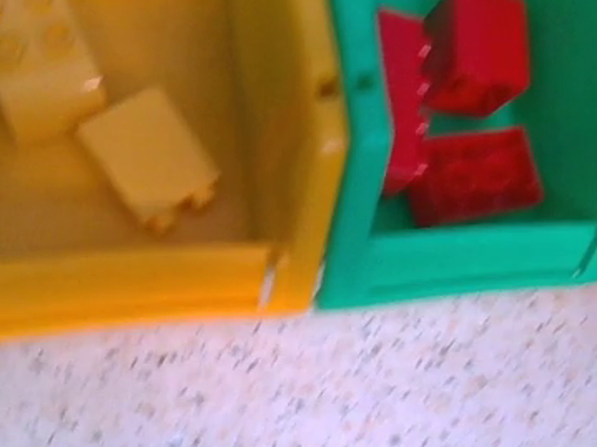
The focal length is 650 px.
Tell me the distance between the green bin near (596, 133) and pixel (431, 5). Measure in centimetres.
approx. 9.5 cm
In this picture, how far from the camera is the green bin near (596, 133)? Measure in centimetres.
approx. 23.6 cm
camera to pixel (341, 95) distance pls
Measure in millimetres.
approx. 180 mm
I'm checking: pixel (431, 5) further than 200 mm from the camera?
yes
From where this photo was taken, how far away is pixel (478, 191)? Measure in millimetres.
approx. 246 mm
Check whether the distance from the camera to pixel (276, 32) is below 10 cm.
no
